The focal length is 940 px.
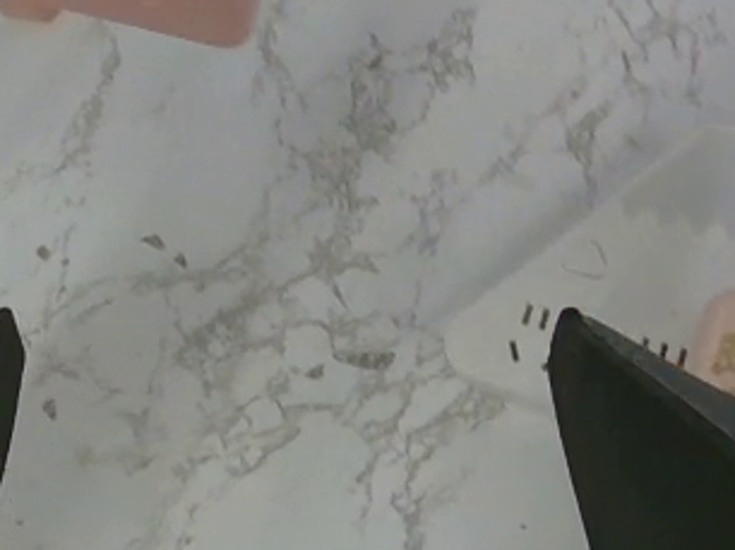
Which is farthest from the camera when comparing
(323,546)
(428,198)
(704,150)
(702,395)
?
(428,198)

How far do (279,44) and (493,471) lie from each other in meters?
0.248

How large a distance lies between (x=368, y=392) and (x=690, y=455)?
290 millimetres

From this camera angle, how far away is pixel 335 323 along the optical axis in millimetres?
407

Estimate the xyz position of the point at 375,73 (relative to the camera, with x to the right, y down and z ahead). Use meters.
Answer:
(0.004, -0.100, 0.461)

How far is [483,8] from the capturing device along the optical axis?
1.511ft

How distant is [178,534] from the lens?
383mm

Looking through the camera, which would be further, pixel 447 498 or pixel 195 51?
pixel 195 51

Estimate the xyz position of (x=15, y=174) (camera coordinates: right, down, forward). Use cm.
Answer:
(-19.1, -5.5, 49.5)

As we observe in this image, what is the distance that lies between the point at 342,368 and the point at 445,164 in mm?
105

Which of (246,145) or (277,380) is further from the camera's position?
(246,145)

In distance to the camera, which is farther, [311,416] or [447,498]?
[311,416]

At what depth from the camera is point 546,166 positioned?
41.3 cm

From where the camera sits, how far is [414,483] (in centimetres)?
36.9

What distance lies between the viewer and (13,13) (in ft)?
1.807

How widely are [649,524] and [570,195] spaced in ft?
0.987

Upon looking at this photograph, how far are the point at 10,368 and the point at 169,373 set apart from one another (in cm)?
27.3

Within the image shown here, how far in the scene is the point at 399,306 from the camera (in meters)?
0.402

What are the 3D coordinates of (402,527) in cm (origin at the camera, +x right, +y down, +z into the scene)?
(1.2, 9.4, 36.2)

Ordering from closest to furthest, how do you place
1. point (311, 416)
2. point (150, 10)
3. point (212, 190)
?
point (150, 10) < point (311, 416) < point (212, 190)

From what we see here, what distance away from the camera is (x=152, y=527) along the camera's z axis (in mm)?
388

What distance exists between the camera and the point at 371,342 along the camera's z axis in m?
0.399

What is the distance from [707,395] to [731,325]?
164mm
